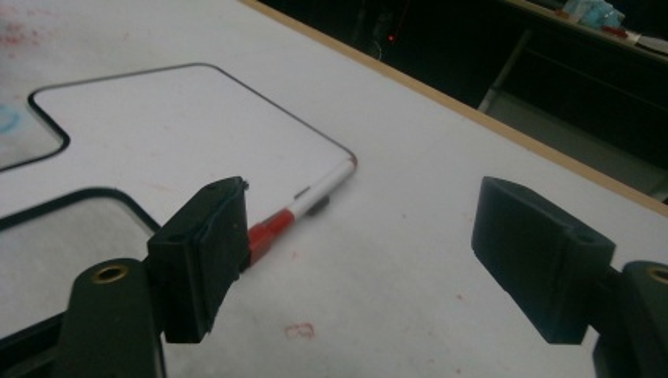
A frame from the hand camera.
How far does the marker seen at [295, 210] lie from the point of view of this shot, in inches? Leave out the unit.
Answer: 8.6
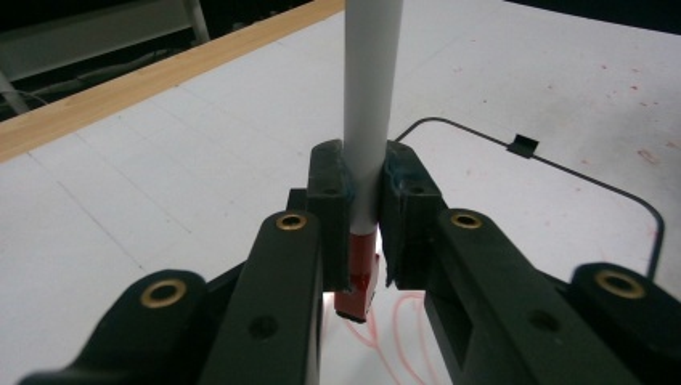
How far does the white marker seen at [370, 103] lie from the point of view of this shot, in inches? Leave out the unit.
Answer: 2.6
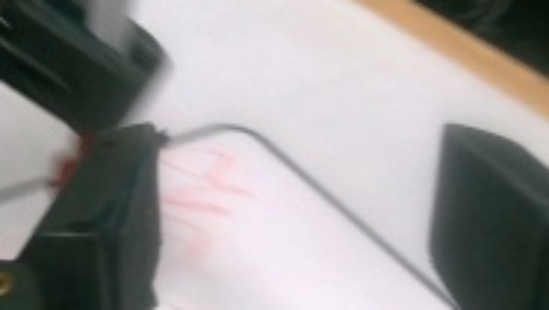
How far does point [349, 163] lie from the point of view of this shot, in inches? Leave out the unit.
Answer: 13.5
